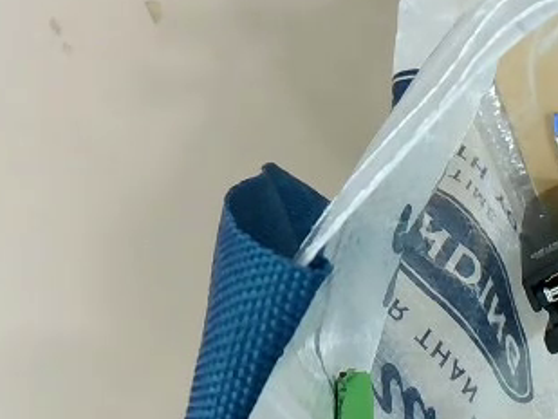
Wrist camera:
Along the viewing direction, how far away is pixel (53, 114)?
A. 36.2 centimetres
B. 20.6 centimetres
A

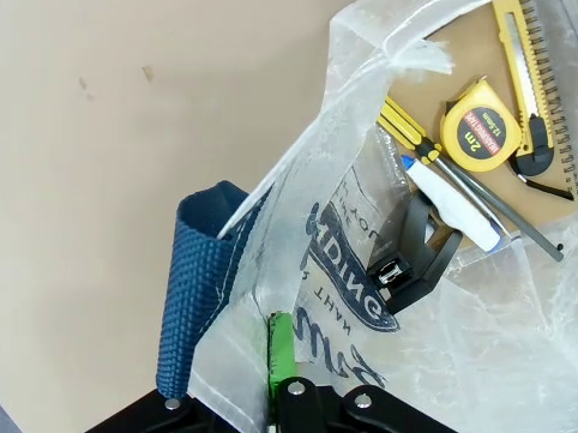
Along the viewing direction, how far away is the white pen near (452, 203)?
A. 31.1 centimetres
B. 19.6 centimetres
A

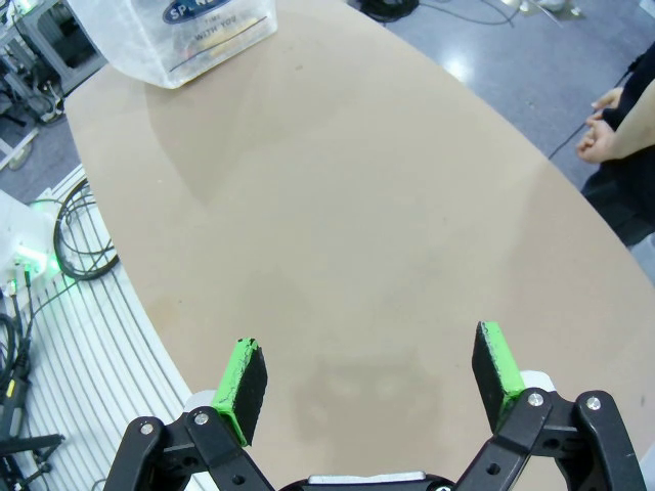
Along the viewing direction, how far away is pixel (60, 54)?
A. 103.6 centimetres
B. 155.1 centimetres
A

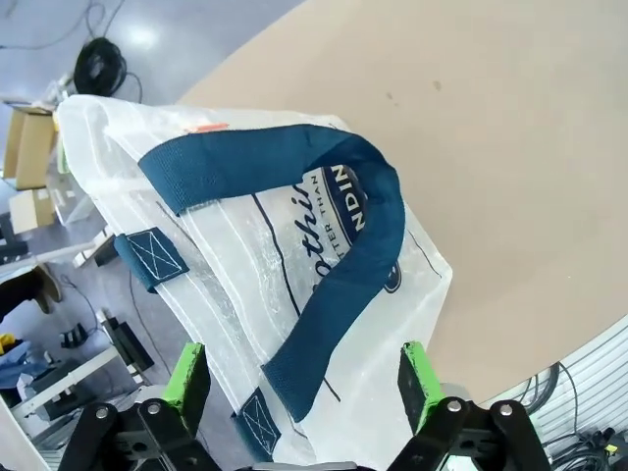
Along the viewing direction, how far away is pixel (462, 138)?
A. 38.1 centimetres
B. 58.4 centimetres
A

